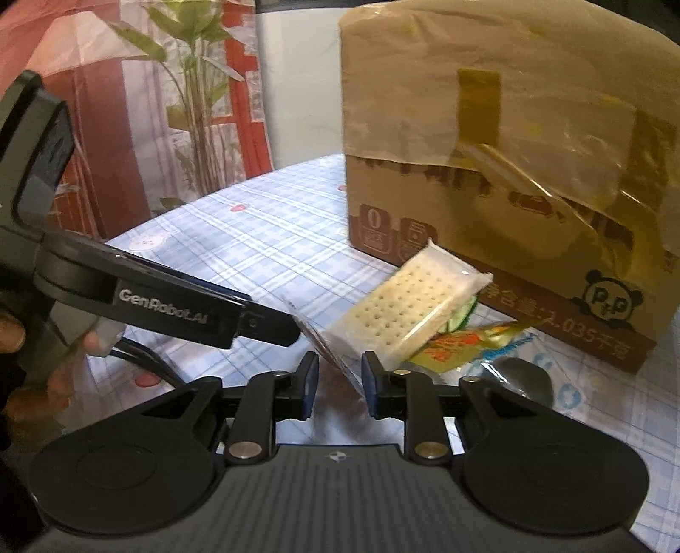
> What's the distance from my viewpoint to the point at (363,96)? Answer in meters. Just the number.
0.217
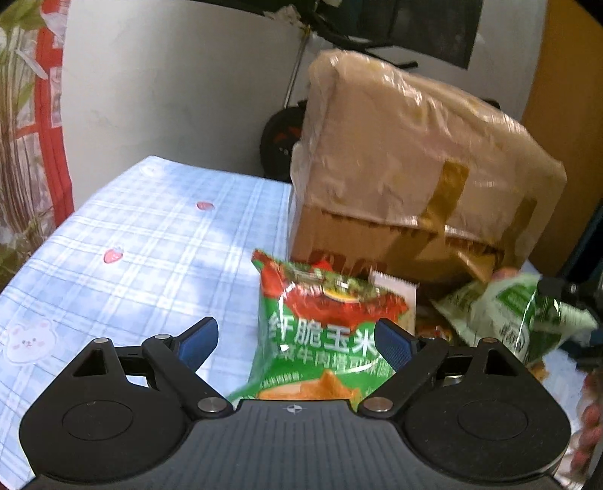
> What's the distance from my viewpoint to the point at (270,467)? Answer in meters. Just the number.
0.041
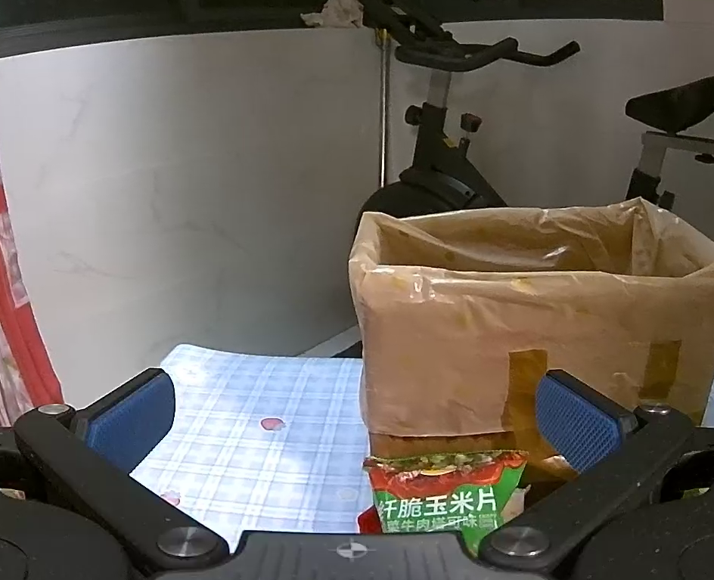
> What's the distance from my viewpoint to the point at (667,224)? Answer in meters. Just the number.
0.482
